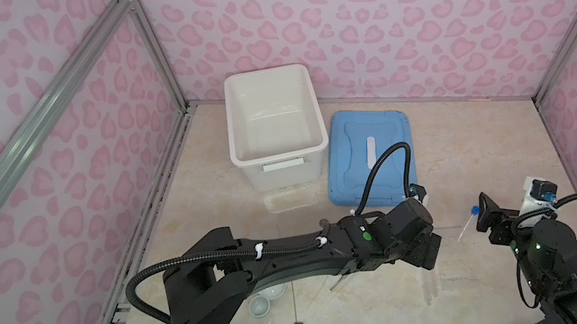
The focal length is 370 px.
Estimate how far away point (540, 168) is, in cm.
106.6
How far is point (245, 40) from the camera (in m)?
1.091
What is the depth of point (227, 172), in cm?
106.3
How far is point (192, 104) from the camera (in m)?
1.253
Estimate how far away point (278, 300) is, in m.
0.827
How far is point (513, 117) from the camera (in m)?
1.201
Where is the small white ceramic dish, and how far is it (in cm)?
(259, 306), 82.2 cm
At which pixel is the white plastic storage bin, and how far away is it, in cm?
(276, 130), 115.4 cm
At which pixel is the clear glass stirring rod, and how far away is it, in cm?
(323, 283), 86.3 cm
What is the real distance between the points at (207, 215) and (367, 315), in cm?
47.8
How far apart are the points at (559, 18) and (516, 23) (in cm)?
11.7
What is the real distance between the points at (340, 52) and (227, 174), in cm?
48.8
